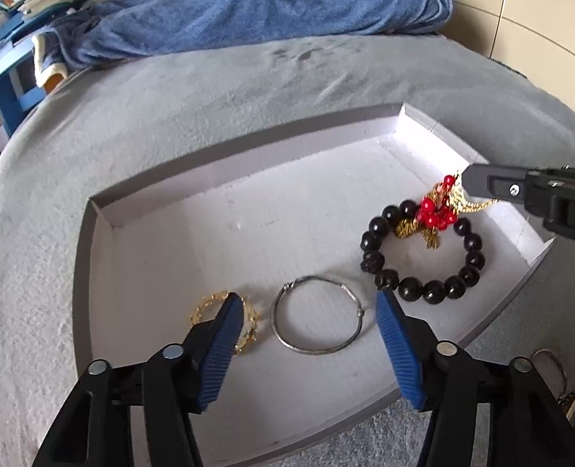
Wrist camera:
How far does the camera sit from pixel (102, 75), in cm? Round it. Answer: 53 cm
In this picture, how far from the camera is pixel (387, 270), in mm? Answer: 149 mm
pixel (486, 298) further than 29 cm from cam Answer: No
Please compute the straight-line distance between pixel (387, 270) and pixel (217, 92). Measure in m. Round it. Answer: 0.33 m
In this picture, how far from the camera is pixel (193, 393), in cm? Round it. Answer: 6 cm
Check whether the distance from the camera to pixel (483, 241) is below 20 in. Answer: Yes
